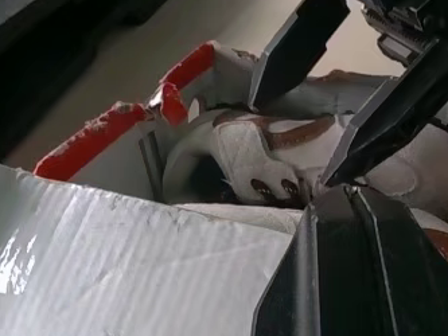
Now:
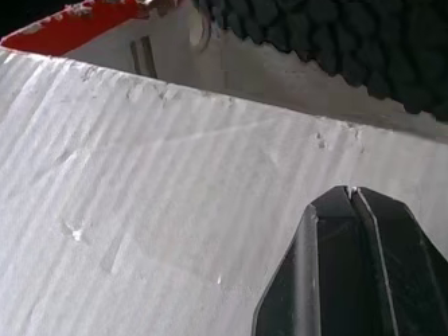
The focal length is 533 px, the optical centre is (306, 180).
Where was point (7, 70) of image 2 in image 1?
[48, 200]
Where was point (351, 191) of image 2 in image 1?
on the gripper
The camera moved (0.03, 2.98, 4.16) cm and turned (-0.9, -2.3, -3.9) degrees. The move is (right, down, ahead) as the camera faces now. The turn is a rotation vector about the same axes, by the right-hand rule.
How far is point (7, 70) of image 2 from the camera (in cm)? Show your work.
Same point in image 1: (48, 200)
Lens distortion: too large to triangulate
Estimated depth ≈ 15.2 cm
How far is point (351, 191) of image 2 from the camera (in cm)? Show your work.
Same point in image 1: it moves with the camera, so can't triangulate
Estimated depth ≈ 9.9 cm
